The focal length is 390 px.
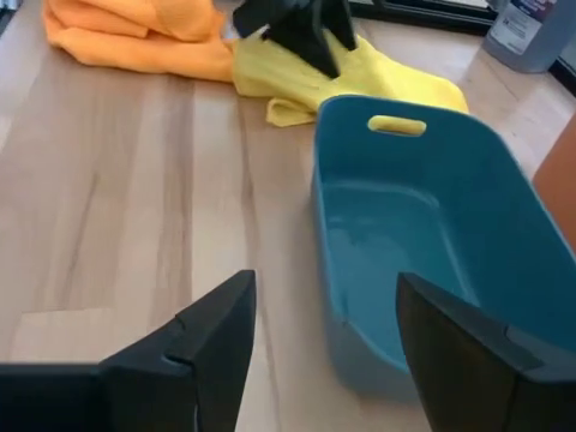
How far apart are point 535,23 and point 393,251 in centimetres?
44.1

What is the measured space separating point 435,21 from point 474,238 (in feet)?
1.456

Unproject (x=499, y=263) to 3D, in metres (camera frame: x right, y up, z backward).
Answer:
(0.150, -0.034, -0.272)

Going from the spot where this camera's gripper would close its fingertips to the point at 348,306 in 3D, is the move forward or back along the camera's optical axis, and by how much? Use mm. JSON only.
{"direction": "forward", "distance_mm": 153}

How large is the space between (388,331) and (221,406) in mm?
203

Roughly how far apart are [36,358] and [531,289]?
29.4 cm

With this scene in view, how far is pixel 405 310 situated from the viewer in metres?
0.097

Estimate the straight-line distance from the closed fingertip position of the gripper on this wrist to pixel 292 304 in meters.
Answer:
0.152

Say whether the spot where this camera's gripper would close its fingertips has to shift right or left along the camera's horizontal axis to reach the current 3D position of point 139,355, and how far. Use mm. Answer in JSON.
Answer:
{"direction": "left", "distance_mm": 35}

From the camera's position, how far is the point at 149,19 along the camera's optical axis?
37.5cm

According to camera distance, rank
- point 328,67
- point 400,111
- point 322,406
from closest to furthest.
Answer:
point 322,406, point 400,111, point 328,67

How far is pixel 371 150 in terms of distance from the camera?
0.314 m

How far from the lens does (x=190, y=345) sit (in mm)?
64

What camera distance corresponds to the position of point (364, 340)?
17.7cm

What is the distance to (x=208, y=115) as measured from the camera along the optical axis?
1.183 ft

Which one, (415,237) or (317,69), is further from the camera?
(317,69)

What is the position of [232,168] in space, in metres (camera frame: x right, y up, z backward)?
(-0.046, 0.039, -0.324)

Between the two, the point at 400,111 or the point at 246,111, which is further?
the point at 246,111

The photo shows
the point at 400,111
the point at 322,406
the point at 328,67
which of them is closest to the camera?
the point at 322,406

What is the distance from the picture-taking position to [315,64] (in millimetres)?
357

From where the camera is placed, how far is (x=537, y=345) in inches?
2.58

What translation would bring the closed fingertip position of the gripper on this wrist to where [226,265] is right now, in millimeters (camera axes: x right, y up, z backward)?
(-54, -15, -156)

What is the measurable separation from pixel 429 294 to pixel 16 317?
0.228 meters

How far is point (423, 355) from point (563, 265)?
7.56 inches

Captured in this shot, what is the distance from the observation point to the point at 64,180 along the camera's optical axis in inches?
11.17

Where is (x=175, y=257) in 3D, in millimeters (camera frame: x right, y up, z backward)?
(-75, -28, -261)

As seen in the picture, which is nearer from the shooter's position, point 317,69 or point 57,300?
point 57,300
